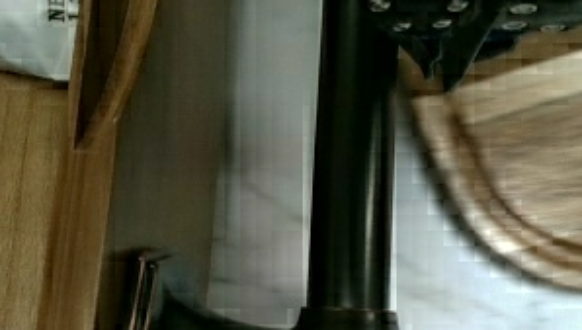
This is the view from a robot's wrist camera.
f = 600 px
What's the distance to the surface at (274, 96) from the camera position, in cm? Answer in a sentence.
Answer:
The estimated depth of the surface at (274, 96) from the camera is 25 cm.
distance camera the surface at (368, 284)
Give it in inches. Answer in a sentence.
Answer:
Looking through the camera, the surface at (368, 284) is about 5 in away.
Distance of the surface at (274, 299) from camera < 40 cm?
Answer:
Yes
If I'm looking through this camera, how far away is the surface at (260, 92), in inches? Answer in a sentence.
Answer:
In this image, the depth of the surface at (260, 92) is roughly 10 in.
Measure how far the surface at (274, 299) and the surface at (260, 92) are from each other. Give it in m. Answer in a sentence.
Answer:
The straight-line distance between the surface at (274, 299) and the surface at (260, 92) is 0.08 m.
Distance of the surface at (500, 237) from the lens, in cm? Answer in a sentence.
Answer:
From the viewpoint of this photo, the surface at (500, 237) is 21 cm away.
